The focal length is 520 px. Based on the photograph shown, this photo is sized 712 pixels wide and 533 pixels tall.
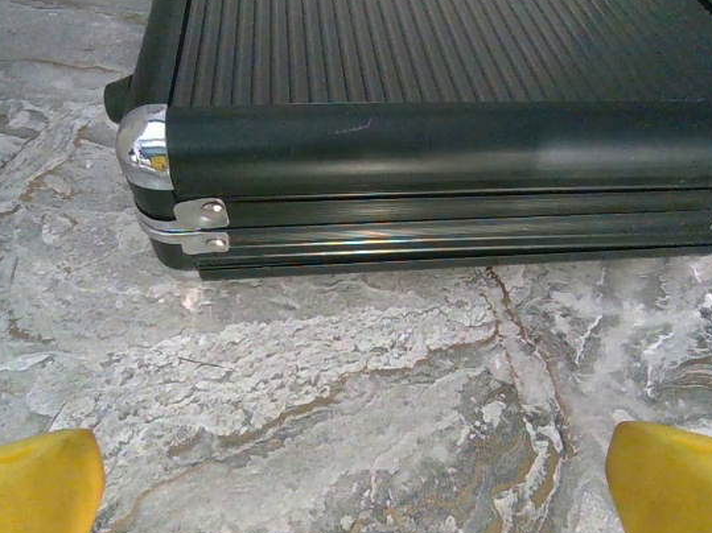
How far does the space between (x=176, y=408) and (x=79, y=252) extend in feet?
0.231

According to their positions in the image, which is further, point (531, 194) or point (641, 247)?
point (641, 247)

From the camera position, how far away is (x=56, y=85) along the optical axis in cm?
23.1

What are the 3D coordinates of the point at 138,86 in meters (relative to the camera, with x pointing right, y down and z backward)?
(-0.058, -0.048, -0.135)

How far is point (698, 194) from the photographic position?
15.6 cm

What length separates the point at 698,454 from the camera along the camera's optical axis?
77 millimetres

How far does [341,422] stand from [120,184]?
127 mm

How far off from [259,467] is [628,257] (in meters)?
0.142

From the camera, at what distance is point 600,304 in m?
0.182

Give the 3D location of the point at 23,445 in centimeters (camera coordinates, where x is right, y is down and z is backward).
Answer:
(-5.5, 2.9, -8.4)

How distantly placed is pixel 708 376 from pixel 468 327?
79 millimetres

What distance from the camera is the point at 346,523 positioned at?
13.5 centimetres

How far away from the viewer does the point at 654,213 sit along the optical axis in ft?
0.528

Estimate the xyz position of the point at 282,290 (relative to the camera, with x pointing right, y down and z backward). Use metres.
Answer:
(-0.025, 0.008, -0.176)

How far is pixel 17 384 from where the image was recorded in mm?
150

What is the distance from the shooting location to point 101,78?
0.775 ft

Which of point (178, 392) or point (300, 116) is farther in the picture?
point (178, 392)

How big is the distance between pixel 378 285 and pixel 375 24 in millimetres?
85

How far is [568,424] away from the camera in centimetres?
15.6

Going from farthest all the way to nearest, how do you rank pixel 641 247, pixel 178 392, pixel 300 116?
pixel 641 247 → pixel 178 392 → pixel 300 116

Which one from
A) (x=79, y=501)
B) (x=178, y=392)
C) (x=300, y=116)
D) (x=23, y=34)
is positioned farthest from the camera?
(x=23, y=34)

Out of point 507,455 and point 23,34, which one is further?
point 23,34

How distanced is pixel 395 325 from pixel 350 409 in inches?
1.28
